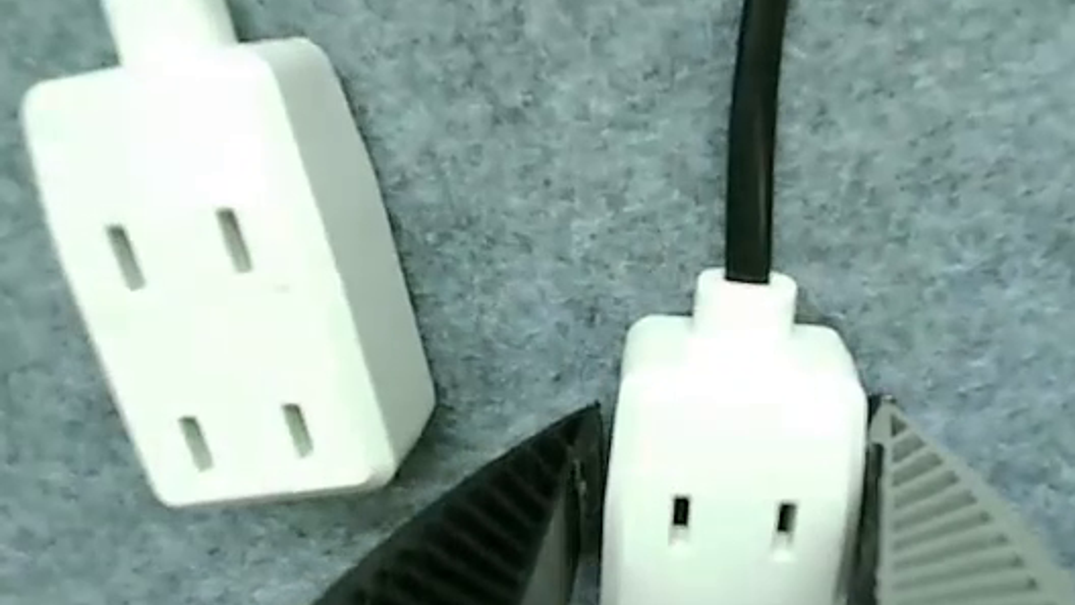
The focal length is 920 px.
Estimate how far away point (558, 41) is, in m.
0.10
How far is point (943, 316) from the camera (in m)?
0.11
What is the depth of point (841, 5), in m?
0.10
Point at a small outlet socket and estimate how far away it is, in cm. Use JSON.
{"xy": [731, 512], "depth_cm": 10.4}
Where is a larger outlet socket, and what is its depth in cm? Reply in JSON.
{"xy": [227, 267], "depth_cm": 8.8}
